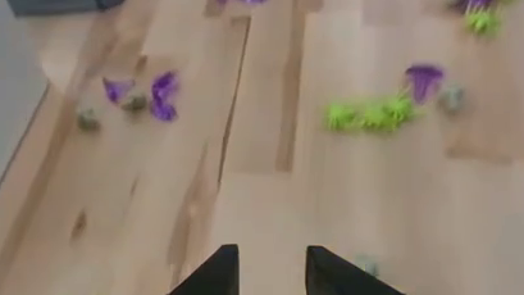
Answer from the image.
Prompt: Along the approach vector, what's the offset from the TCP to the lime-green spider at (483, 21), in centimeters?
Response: 21.4 cm

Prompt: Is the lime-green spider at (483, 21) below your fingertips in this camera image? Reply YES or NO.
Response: NO

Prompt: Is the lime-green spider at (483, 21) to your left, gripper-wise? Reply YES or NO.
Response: NO

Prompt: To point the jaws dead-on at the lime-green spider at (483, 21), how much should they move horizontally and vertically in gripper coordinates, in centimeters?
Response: right 16.2 cm; up 6.9 cm

